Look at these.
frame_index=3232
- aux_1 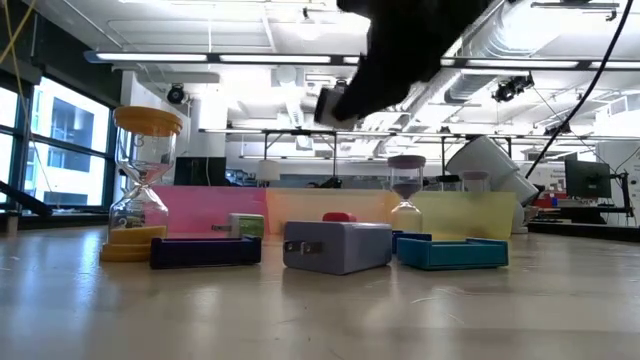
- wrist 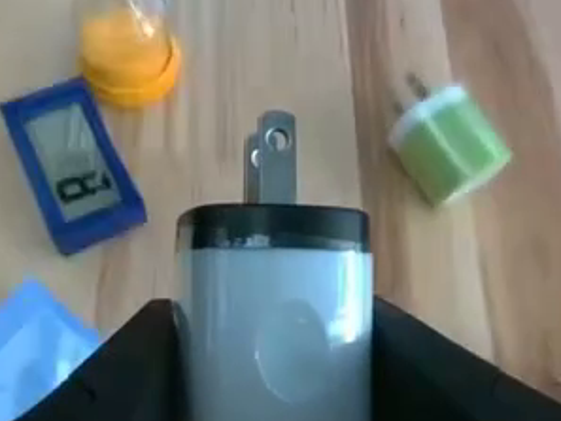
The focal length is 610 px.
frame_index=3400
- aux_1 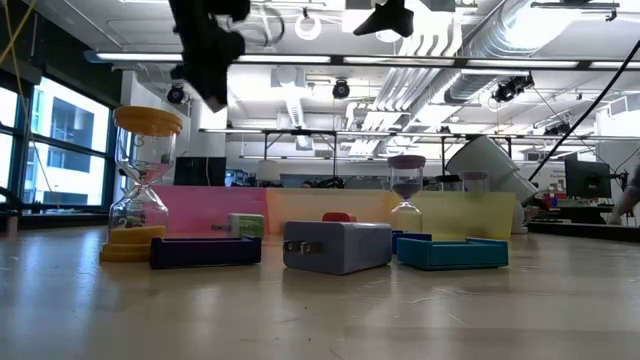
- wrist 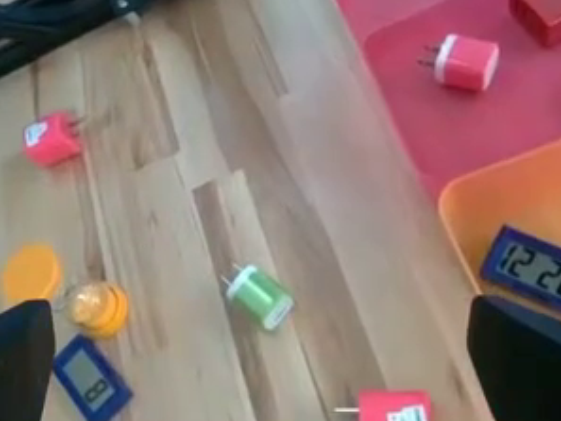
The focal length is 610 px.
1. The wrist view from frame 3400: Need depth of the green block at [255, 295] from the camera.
40.8 centimeters
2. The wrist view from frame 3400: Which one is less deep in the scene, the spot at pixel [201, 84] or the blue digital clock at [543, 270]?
the blue digital clock at [543, 270]
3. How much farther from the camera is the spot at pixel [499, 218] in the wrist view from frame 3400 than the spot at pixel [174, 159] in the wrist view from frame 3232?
16.9 centimeters
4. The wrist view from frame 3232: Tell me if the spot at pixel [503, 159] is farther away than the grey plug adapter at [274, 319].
yes
